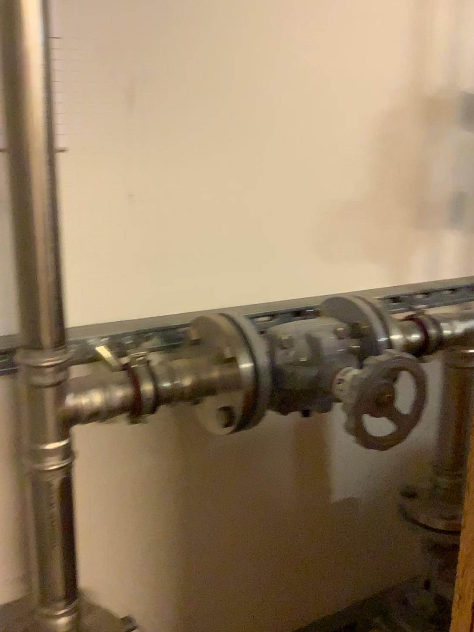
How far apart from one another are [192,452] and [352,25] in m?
0.76

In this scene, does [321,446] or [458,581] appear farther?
[321,446]

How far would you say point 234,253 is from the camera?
1118 mm

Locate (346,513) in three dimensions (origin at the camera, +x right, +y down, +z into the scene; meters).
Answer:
(0.22, 0.40, 1.40)

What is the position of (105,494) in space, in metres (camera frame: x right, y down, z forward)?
(-0.21, 0.29, 1.08)

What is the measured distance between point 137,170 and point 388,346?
44 centimetres

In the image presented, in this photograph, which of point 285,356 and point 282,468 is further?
point 282,468

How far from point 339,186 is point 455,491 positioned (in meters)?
0.59

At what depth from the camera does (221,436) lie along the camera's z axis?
115 cm

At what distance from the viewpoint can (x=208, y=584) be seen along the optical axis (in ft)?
4.07

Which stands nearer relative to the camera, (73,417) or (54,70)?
(73,417)

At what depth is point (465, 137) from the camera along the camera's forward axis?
52.4 inches

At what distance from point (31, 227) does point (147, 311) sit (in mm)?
324

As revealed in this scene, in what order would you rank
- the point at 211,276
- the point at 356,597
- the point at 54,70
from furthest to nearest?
the point at 356,597 → the point at 211,276 → the point at 54,70

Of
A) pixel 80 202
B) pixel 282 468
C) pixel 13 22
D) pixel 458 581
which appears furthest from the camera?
pixel 282 468

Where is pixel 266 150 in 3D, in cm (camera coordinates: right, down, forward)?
(5, -27, 111)

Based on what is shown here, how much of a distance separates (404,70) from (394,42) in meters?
0.05

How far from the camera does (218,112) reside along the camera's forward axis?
1.05m

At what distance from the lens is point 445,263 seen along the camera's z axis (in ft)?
4.54

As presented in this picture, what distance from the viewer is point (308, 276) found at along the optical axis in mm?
1203

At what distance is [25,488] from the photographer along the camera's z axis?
0.97 metres

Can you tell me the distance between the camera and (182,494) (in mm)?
1166

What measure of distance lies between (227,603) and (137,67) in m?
0.95
